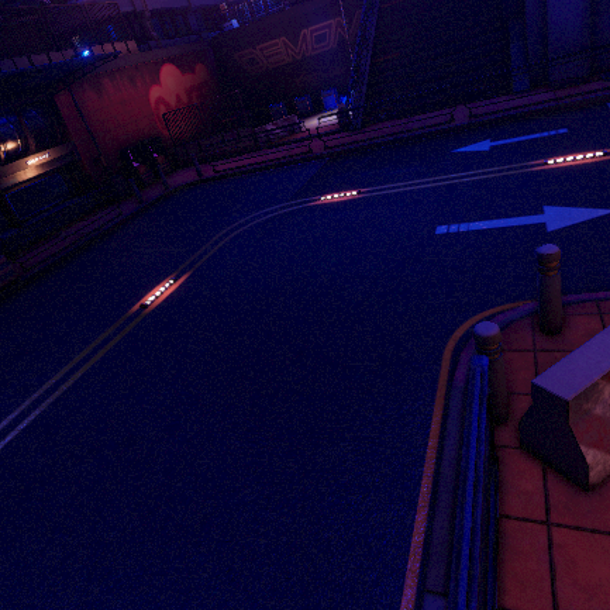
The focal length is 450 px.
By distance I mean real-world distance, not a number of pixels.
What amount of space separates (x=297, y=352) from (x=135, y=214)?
13765 mm

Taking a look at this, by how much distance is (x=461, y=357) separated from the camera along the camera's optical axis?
17.8 ft

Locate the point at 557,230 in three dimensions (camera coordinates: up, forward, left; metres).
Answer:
(1.28, 7.75, -4.24)

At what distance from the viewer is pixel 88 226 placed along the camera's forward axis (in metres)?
17.9

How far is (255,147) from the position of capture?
22.7m

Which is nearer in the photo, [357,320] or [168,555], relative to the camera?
[168,555]

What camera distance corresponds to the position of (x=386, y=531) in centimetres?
408

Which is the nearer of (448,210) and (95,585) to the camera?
(95,585)

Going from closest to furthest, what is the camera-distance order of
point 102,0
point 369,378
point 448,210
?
1. point 369,378
2. point 448,210
3. point 102,0

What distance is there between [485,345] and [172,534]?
11.7 feet

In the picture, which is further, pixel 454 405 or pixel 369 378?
pixel 369 378

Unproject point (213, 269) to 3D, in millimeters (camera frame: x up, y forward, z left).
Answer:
(848, 10504, 2175)

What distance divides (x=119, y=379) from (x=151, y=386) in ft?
2.71

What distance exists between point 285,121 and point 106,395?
19146 mm

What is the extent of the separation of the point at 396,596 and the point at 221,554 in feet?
5.36

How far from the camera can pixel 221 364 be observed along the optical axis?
7.02m

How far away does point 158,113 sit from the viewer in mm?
24277

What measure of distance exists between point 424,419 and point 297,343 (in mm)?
2470

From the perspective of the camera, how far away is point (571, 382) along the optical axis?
11.6ft

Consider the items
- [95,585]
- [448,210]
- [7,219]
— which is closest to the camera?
[95,585]

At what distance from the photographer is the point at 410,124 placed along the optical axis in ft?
56.6

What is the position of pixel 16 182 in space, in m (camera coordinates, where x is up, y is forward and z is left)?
(4.91, 17.28, 11.53)

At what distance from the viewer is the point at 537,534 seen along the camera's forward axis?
3.56 m
